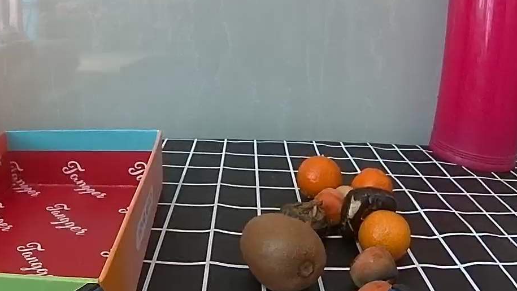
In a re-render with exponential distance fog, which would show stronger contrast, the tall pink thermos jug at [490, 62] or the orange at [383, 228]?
the orange
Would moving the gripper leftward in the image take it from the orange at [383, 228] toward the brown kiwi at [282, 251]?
yes
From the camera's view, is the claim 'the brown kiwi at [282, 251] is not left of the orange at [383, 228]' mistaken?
yes
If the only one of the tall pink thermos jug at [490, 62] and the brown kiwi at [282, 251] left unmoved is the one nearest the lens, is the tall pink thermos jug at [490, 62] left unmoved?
no
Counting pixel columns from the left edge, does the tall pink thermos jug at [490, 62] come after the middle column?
yes
